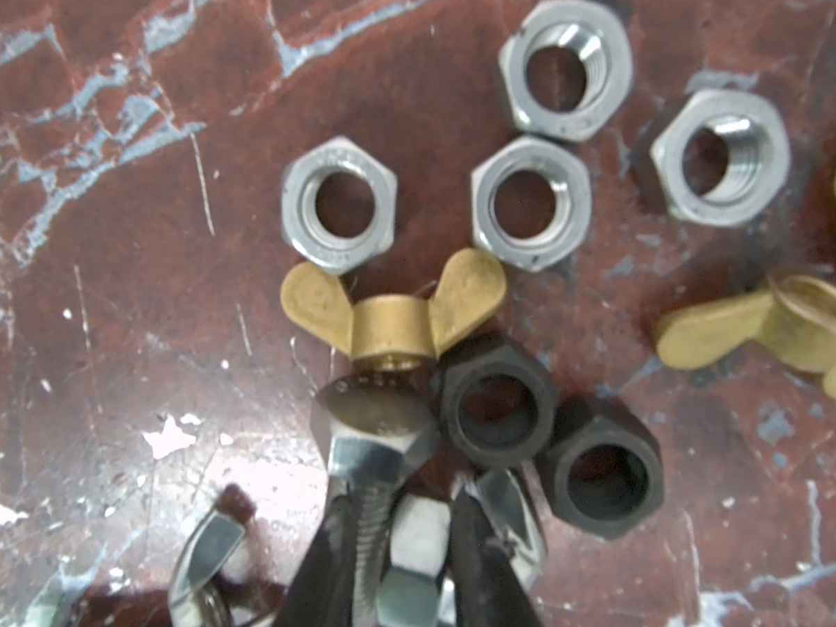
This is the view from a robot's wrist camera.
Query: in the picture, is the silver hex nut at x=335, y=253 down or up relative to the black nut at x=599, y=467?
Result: up
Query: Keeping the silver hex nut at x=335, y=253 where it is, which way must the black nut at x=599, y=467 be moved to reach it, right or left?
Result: left
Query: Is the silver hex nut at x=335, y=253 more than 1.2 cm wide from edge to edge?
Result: yes
